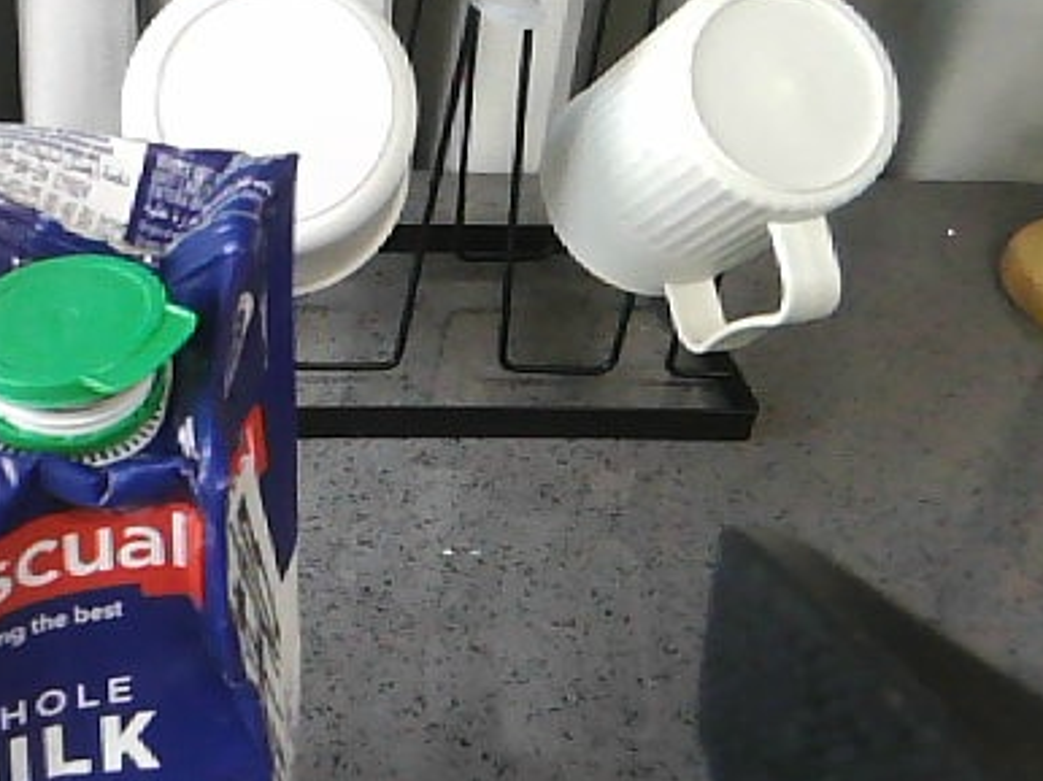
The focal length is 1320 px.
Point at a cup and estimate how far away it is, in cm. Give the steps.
Location: (709, 152)
Opposite edges: (610, 283), (883, 52)
Apparent size = √((883 − 610)² + (283 − 52)²) = 358 px
Physical size ≈ 11.3 cm
Distance = focal length × physical size ÷ apparent size = 1320 × 11.3 ÷ 358 = 41.7 cm
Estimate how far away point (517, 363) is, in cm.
50.9
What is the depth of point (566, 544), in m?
0.434
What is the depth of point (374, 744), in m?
0.365
